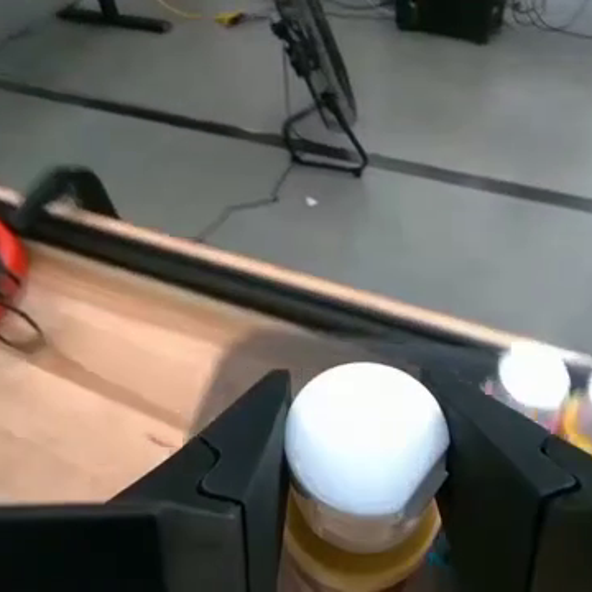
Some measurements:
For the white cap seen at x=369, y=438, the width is 2.6 centimetres.
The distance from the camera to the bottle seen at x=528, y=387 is 20.7 centimetres.
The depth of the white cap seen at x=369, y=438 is 8.9 centimetres.
